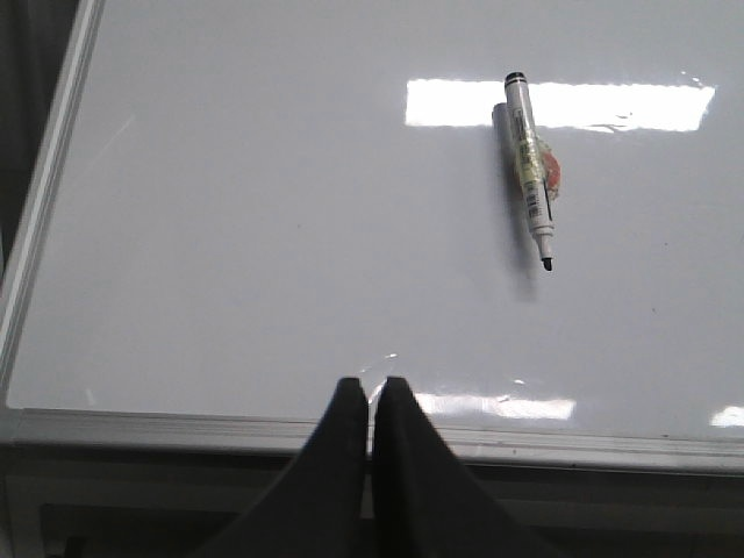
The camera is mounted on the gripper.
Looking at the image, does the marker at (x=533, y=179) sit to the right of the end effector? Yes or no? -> Yes.
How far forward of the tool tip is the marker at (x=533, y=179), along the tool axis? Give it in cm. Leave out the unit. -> 25.1
